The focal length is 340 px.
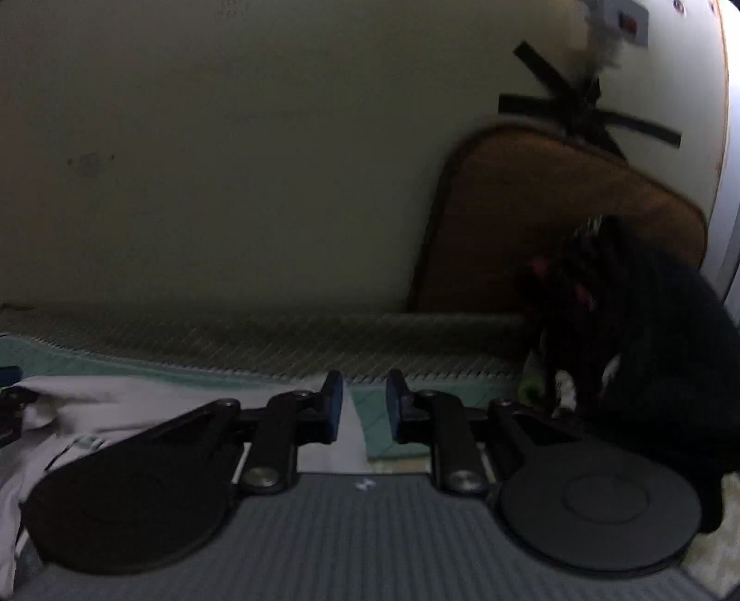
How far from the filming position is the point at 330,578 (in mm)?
39

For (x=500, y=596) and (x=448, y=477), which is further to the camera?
(x=448, y=477)

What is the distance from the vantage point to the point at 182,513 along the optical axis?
0.046 m

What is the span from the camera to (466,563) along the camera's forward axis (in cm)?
4.0

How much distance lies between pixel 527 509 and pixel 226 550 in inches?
2.00

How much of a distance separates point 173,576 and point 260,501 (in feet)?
0.073

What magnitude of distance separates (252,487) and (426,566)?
0.034 m

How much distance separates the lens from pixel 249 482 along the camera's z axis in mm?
56

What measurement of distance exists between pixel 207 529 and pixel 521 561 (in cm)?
5.1

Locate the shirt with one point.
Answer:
(138, 407)

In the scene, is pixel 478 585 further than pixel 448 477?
No

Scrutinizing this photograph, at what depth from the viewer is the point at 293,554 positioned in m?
0.043

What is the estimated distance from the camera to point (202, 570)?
3.6 cm

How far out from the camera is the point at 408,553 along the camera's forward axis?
0.043 m

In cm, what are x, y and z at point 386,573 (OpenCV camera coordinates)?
(0.2, 3.8, 4.0)

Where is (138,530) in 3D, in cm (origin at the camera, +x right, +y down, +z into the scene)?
(-4.0, 3.7, 3.9)

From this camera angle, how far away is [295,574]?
0.039m
